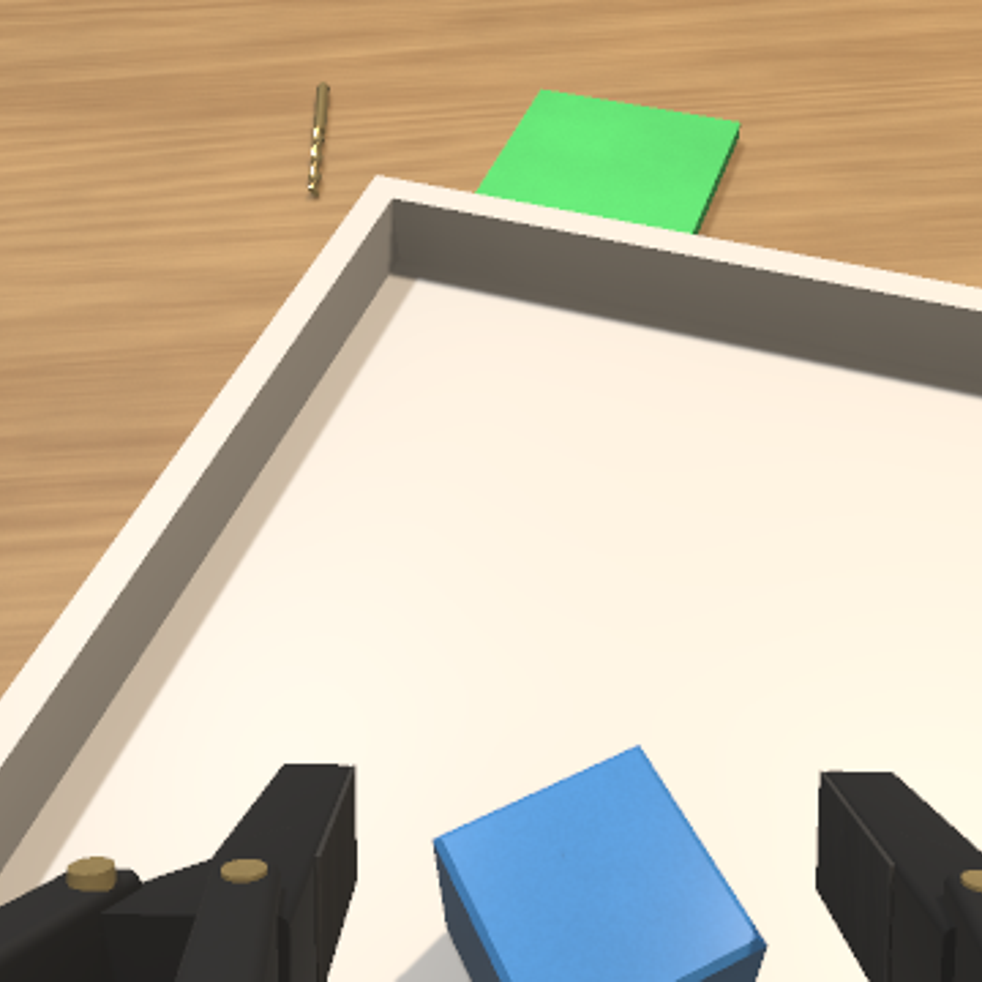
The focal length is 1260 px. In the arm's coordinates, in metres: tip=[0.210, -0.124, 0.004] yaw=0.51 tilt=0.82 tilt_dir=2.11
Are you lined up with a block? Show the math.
Block: pixel (593, 887)
Spot straight below the gripper: (583, 875)
Gap right in the image ~ 0.001 m
Gap up in the image ~ -0.002 m
Image right, in the arm's axes = (cos(yaw), sin(yaw)) = (cos(0.51), sin(0.51)) = (0.873, 0.488)
Image up, in the arm's axes = (-sin(yaw), cos(yaw)) = (-0.488, 0.873)
Move = gap right * image right + gap up * image up = 0.001 * (0.873, 0.488) + (-0.002) * (-0.488, 0.873) = (0.002, -0.001) m
Target = tip + move = (0.210, -0.124) + (0.002, -0.001) = (0.212, -0.125) m
Distance to move = sqrt(0.002**2 + (-0.001)**2) = 0.002 m
Lined up (within 0.02 m)? 0.002 < 0.02, so yes
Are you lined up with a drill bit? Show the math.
Drill bit: pixel (317, 135)
Spot straight below the gripper: (583, 875)
Gap right in the image ~ -0.069 m
Gap up in the image ~ 0.241 m
Image right, in the arm's axes = (cos(yaw), sin(yaw)) = (cos(0.51), sin(0.51)) = (0.873, 0.488)
Image up, in the arm's axes = (-sin(yaw), cos(yaw)) = (-0.488, 0.873)
Move = gap right * image right + gap up * image up = -0.069 * (0.873, 0.488) + 0.241 * (-0.488, 0.873) = (-0.178, 0.177) m
Target = tip + move = (0.210, -0.124) + (-0.178, 0.177) = (0.032, 0.053) m
Distance to move = sqrt((-0.178)**2 + 0.177**2) = 0.251 m
Lined up (within 0.02 m)? 0.251 >= 0.02, so no
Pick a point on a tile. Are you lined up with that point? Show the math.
Tile: pixel (615, 162)
Spot straight below the gripper: (583, 875)
Gap right in the image ~ 0.016 m
Gap up in the image ~ 0.219 m
Image right, in the arm's axes = (cos(yaw), sin(yaw)) = (cos(0.51), sin(0.51)) = (0.873, 0.488)
Image up, in the arm's axes = (-sin(yaw), cos(yaw)) = (-0.488, 0.873)
Move = gap right * image right + gap up * image up = 0.016 * (0.873, 0.488) + 0.219 * (-0.488, 0.873) = (-0.093, 0.199) m
Target = tip + move = (0.210, -0.124) + (-0.093, 0.199) = (0.117, 0.075) m
Distance to move = sqrt((-0.093)**2 + 0.199**2) = 0.220 m
Lined up (within 0.02 m)? 0.220 >= 0.02, so no
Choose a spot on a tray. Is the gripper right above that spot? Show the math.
Tray: pixel (699, 587)
Spot straight below the gripper: (583, 875)
Gap right in the image ~ 0.026 m
Gap up in the image ~ 0.076 m
Image right, in the arm's axes = (cos(yaw), sin(yaw)) = (cos(0.51), sin(0.51)) = (0.873, 0.488)
Image up, in the arm's axes = (-sin(yaw), cos(yaw)) = (-0.488, 0.873)
Move = gap right * image right + gap up * image up = 0.026 * (0.873, 0.488) + 0.076 * (-0.488, 0.873) = (-0.014, 0.079) m
Target = tip + move = (0.210, -0.124) + (-0.014, 0.079) = (0.196, -0.045) m
Distance to move = sqrt((-0.014)**2 + 0.079**2) = 0.080 m
Lined up (within 0.02 m)? 0.080 >= 0.02, so no
